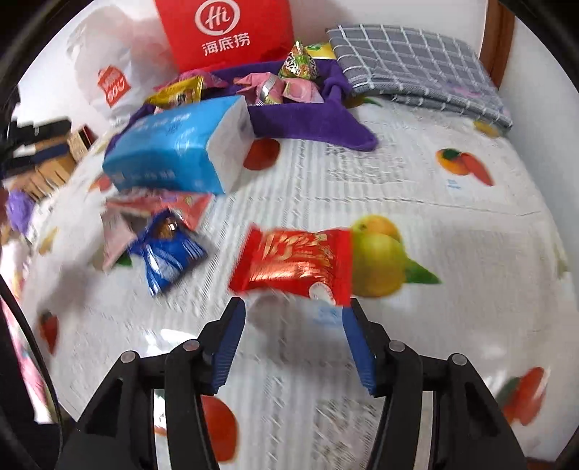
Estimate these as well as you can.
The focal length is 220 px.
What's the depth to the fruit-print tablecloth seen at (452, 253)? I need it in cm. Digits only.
13.8
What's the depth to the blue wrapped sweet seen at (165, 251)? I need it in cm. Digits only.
14.1
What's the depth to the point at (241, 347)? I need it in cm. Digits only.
12.3
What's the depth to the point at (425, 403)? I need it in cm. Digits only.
9.3
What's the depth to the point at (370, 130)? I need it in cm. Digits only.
19.7
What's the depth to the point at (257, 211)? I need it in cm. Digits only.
17.4
